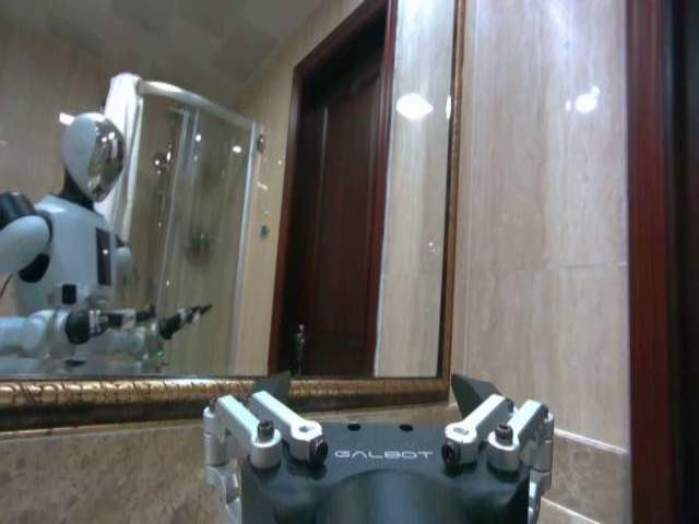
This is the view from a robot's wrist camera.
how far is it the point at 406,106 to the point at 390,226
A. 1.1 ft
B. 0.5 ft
A. 1.1 ft
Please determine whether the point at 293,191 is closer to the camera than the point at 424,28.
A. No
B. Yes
A. No
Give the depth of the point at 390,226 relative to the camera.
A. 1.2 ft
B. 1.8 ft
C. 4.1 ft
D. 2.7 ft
C. 4.1 ft
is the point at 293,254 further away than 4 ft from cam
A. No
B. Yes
B. Yes
